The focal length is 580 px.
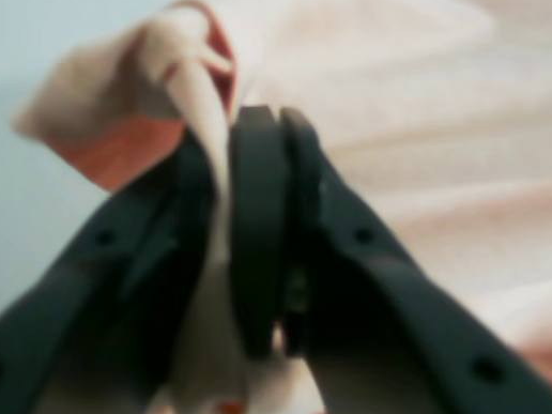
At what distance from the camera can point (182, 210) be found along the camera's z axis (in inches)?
3.77

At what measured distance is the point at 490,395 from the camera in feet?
0.20

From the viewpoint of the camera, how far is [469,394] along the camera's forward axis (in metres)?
0.06

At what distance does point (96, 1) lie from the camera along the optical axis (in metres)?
0.30

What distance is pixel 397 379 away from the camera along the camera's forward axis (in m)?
0.07

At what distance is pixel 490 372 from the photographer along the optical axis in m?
0.07

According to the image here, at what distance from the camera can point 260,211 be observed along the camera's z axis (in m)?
0.10

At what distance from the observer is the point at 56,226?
0.28 m

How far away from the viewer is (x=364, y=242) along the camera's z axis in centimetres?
9.0
